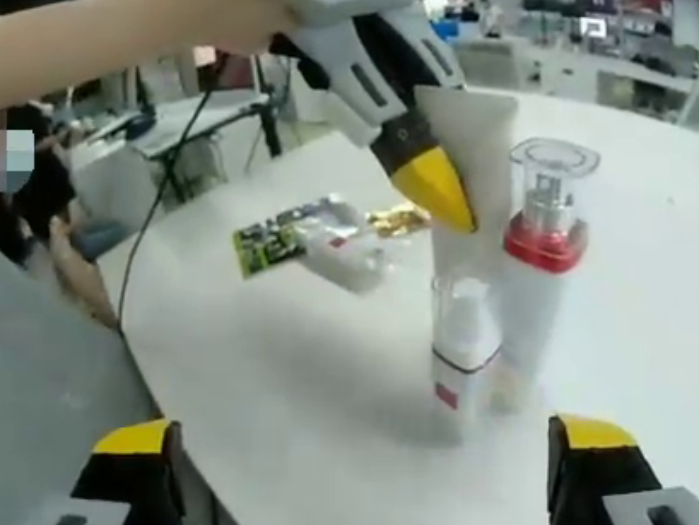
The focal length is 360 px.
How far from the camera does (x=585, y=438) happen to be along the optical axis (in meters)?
0.073

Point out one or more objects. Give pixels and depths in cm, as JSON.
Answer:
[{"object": "pale tube", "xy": [470, 153], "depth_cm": 16.7}, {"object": "pump bottle", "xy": [542, 264], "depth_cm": 14.5}, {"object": "small bottle", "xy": [464, 351], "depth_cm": 15.4}]

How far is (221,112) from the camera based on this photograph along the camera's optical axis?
0.655 metres

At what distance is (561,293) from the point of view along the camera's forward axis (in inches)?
5.87

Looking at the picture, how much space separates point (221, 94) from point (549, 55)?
2.121 m

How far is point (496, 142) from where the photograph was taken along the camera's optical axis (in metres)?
0.154

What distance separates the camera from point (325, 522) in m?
0.176

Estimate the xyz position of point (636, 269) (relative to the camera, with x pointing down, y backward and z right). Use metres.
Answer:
(0.006, -0.287, 0.294)

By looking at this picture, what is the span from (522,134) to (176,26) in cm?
66.1

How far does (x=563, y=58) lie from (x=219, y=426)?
2.519m

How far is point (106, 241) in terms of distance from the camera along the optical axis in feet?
4.435

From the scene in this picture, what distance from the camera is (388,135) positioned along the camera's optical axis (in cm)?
16.3

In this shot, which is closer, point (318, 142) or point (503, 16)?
point (318, 142)

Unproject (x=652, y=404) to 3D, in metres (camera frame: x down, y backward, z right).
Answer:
(0.103, -0.178, 0.217)

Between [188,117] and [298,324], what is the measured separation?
0.626m

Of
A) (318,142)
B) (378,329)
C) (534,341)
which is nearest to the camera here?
(534,341)

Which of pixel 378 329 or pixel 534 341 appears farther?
pixel 378 329

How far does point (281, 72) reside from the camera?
0.678 m
